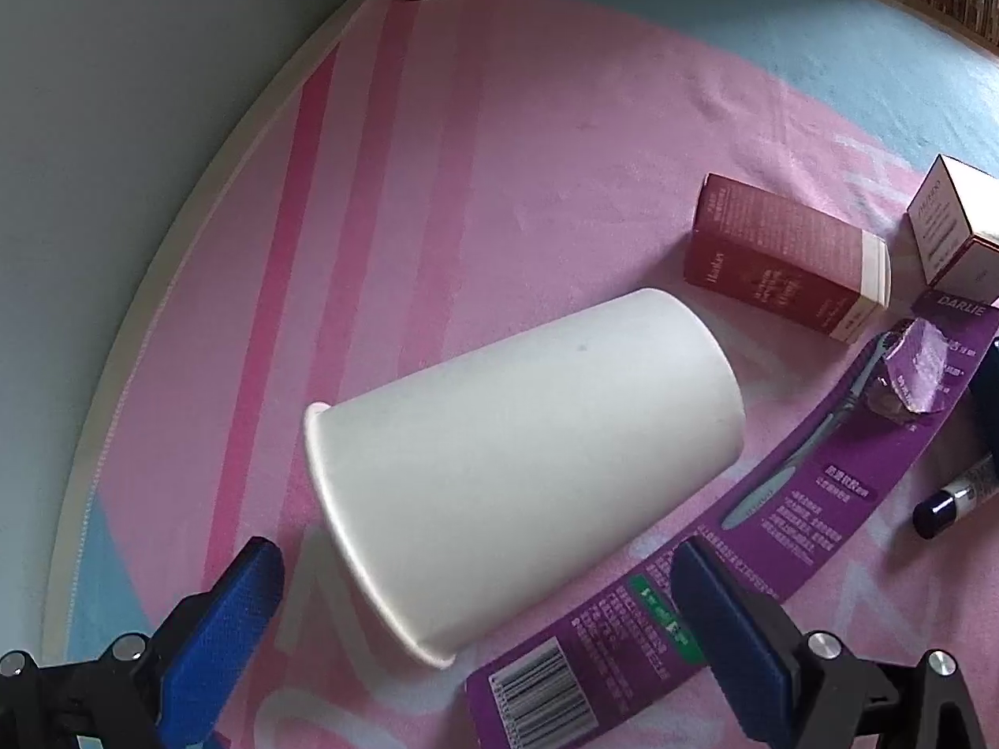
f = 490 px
Prompt: Is the white paper cup @ (523, 467) small enough across to fit a 1.1 in opening? Return JSON.
Response: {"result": false}

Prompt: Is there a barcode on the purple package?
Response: Yes, there is a barcode at its lower end.

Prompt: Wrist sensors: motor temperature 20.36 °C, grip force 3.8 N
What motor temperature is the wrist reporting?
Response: 20.36 °C

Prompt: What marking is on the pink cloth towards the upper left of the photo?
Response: It has darker pink stripes running along it.

Prompt: Quick one: depth of the purple toothbrush package @ (735, 538)? [inches] Return JSON.
Response: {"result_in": 4.6}

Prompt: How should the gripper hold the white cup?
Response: Gently, so it isn't crushed.

